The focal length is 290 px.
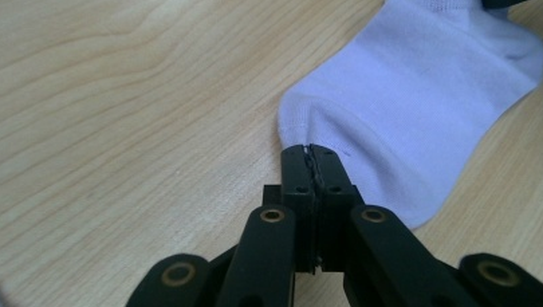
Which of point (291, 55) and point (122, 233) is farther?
point (291, 55)

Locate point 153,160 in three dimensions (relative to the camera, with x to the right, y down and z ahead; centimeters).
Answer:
(-4.7, 0.3, 11.7)

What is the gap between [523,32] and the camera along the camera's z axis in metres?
0.16

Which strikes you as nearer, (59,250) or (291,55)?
(59,250)

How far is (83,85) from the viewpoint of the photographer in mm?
127

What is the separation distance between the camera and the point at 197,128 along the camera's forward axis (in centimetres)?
12.5

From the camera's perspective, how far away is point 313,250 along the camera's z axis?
0.259ft

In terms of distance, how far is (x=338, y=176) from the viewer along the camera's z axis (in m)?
0.08

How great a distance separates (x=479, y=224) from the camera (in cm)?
12.3

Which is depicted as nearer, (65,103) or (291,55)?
(65,103)

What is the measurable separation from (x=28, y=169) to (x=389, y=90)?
0.15 meters

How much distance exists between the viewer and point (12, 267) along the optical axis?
0.317ft

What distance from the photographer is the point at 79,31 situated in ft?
0.45

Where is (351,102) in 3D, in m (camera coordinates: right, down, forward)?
(0.035, -0.022, 0.125)

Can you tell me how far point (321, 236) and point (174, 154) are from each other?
7.1cm

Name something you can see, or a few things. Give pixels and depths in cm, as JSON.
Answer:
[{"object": "sock", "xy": [423, 105], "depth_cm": 13.4}]

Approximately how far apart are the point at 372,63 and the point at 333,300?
10.9 centimetres

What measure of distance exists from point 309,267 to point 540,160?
0.14 m
